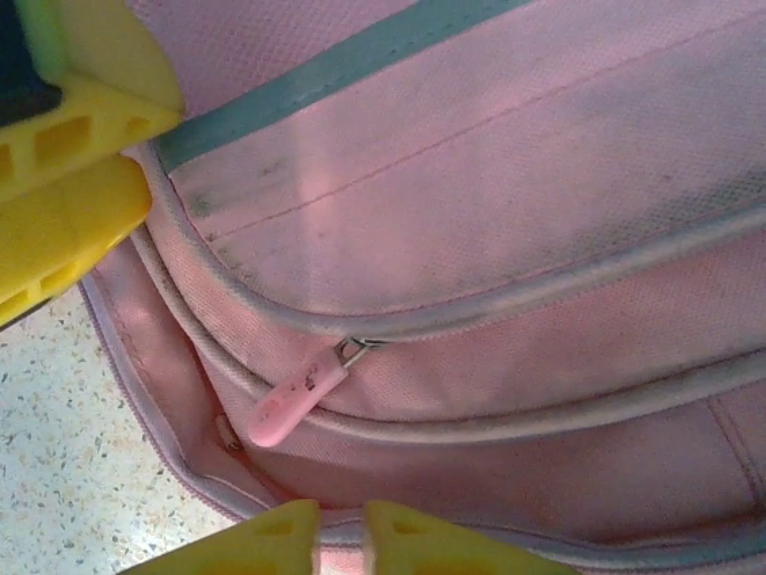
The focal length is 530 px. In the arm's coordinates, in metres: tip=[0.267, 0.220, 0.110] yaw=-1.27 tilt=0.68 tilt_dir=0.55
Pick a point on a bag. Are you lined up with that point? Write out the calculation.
Bag: pixel (496, 195)
Going straight down, the gripper lands at: (397, 482)
Gap right in the picture ≈ 0.030 m
Gap up in the picture ≈ 0.061 m
Picture right, in the arm's axes = (cos(yaw), sin(yaw)) = (cos(-1.27), sin(-1.27)) = (0.296, -0.955)
Picture up, in the arm's axes = (-sin(yaw), cos(yaw)) = (0.955, 0.296)
Move = gap right × picture right + gap up × picture up = 0.030 × (0.296, -0.955) + 0.061 × (0.955, 0.296) = (0.067, -0.011) m
Target = tip + move = (0.267, 0.220) + (0.067, -0.011) = (0.334, 0.209) m
Length of the move = √(0.067² + (-0.011)²) = 0.068 m
Lined up (within 0.02 m)? 0.068 ≥ 0.02, so no
